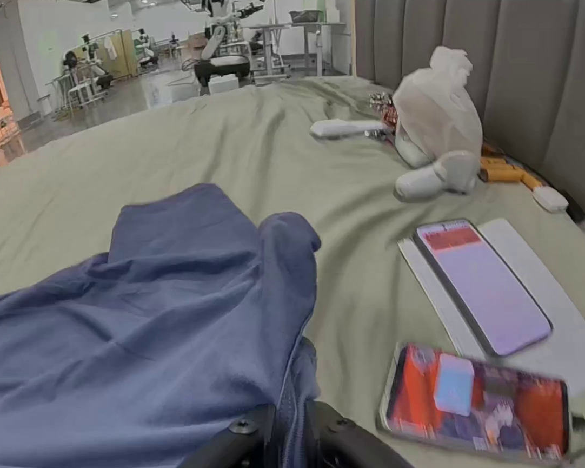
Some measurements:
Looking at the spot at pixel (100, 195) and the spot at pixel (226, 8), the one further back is the spot at pixel (226, 8).
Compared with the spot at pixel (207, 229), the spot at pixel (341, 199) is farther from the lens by 2.7 in.
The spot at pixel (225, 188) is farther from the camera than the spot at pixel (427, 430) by 10.1 in.
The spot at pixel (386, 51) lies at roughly 30.7 in from the camera.
